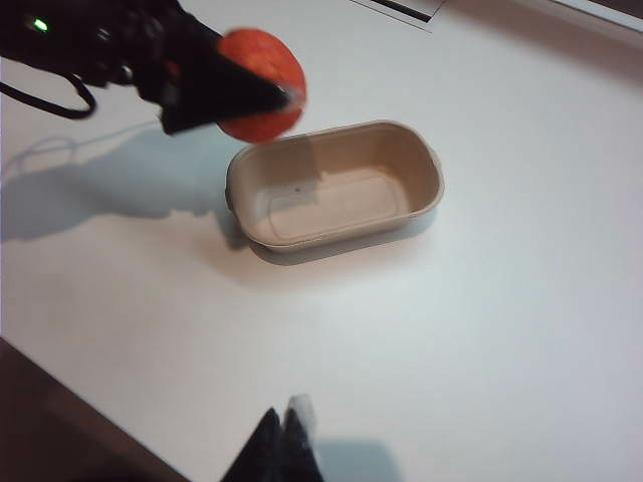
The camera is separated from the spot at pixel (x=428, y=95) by 53.0 centimetres.
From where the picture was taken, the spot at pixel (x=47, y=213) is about 43.3 centimetres away.
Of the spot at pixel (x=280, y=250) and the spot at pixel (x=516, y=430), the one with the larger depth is the spot at pixel (x=280, y=250).
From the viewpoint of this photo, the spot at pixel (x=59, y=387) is 38.2 centimetres away.
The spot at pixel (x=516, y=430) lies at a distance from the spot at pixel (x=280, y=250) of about 23.8 centimetres.
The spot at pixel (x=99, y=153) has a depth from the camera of 47.1 centimetres.
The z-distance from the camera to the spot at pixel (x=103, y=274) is 40.4 centimetres.
